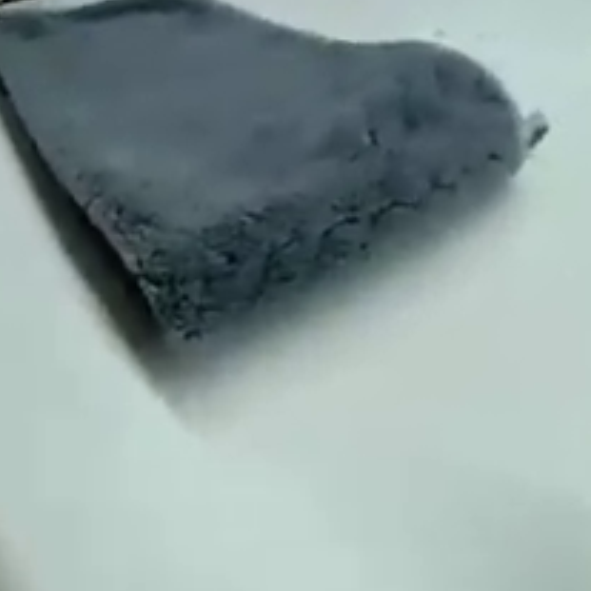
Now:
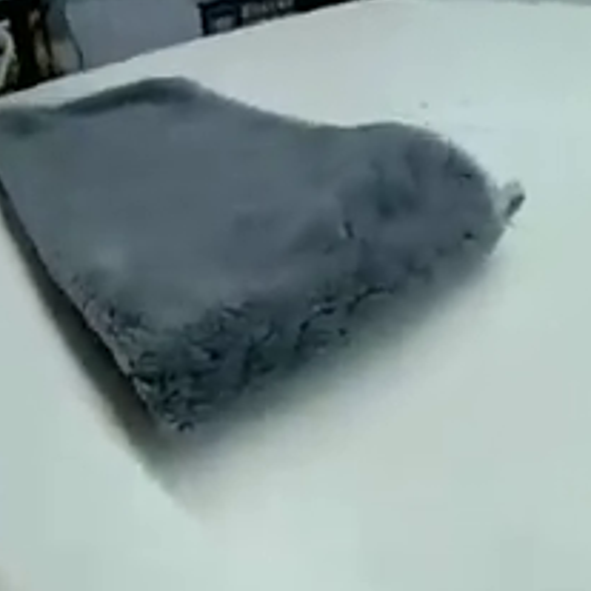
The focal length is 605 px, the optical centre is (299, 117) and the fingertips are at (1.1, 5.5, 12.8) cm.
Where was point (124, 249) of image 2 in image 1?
[133, 151]
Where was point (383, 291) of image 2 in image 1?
[407, 205]
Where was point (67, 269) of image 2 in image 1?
[71, 167]
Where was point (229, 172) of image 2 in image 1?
[245, 82]
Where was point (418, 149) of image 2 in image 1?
[446, 67]
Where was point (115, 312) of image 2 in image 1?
[123, 210]
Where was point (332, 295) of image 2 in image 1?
[356, 205]
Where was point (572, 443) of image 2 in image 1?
[588, 385]
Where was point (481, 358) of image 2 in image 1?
[501, 285]
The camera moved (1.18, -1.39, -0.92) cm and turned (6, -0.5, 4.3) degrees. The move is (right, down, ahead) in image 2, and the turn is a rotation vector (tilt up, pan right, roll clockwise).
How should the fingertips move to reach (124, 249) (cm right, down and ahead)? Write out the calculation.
In image 1: (133, 151)
Lens distortion: too large to triangulate
Depth by eye ≈ 24.0 cm
Right of the camera ≈ -7.3 cm
Down from the camera ≈ 5.5 cm
Offset = (right, down, depth) - fingertips = (-7.3, 5.5, 24.0) - (1.1, 5.5, 12.8) = (-8.4, 0.0, 11.2) cm
If I closed now, would that point be between the fingertips? no
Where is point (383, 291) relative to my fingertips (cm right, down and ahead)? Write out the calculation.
In image 1: (407, 205)
Lens distortion: small
Without the rotation = (407, 205) rotated by (-6, 0.5, -4.3) degrees = (424, 262)
Parallax in x = 424 - 383 = 41 px
Pixels from centre = 424 - 299 = 125 px
Depth = (focal length × move right - pixels from centre × move ahead) / parallax = (605 × 1.18 - 125 × (-0.92)) / 41 = (713.9 - (-115)) / 41 = 828.9 / 41 = 20.2 cm
Right of the camera ≈ 2.9 cm
Down from the camera ≈ 6.0 cm
Offset = (right, down, depth) - fingertips = (2.9, 6.0, 20.2) - (1.1, 5.5, 12.8) = (1.8, 0.5, 7.4) cm
If I closed now, would that point be between the fingertips? no
